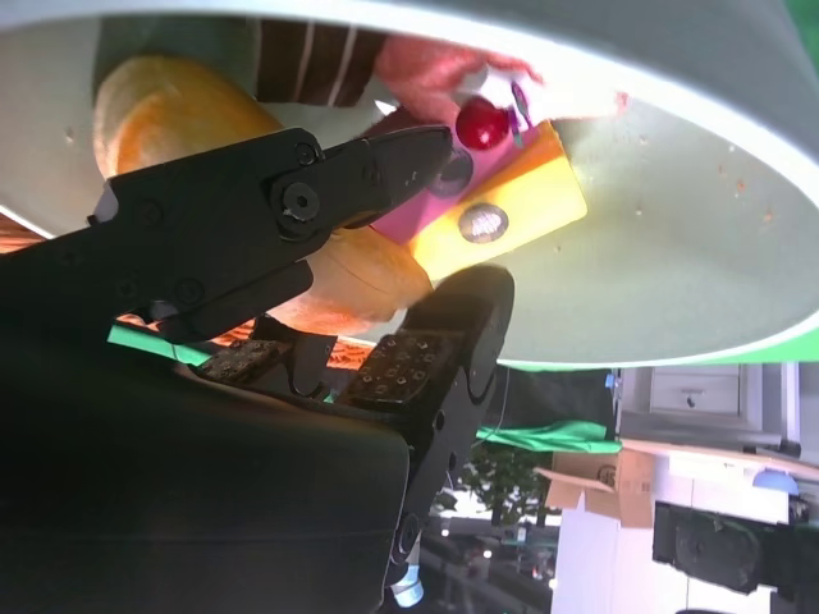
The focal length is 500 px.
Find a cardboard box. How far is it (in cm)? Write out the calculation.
Position in the image: (616, 482)
Edges: (549, 488), (652, 488)
Apparent size = 652 − 549 = 103 px
Actual size ≈ 44.5 cm
Depth = focal length × actual size ÷ apparent size = 500 × 44.5 ÷ 103 = 216.0 cm
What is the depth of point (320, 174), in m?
0.09
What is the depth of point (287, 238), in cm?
8.2
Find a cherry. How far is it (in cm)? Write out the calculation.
Position in the image: (481, 124)
Edges: (459, 114), (503, 138)
Apparent size = √((503 − 459)² + (138 − 114)²) = 50 px
Actual size ≈ 1.3 cm
Depth = focal length × actual size ÷ apparent size = 500 × 1.3 ÷ 50 = 13.0 cm
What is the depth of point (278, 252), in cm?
8.1
